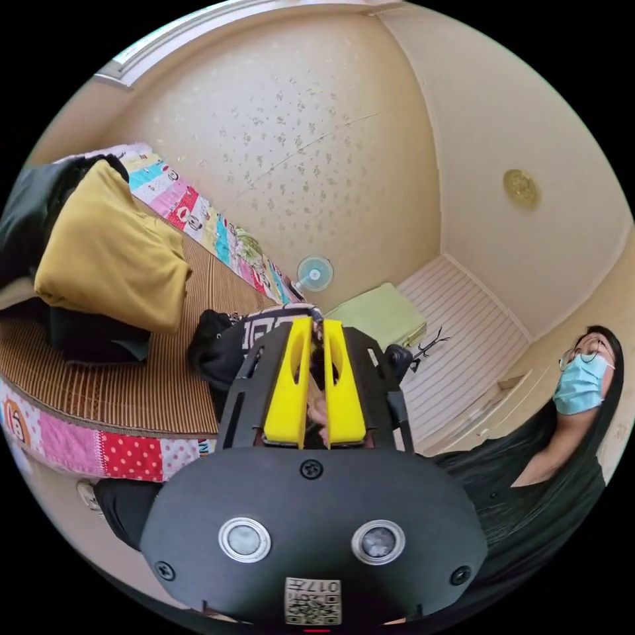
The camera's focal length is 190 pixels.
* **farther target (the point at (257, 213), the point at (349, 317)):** point at (349, 317)
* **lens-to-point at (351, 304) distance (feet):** 9.4
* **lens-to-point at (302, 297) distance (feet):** 6.7
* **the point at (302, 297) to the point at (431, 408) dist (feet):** 7.4
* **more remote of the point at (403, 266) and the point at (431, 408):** point at (403, 266)
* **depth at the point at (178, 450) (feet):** 0.9
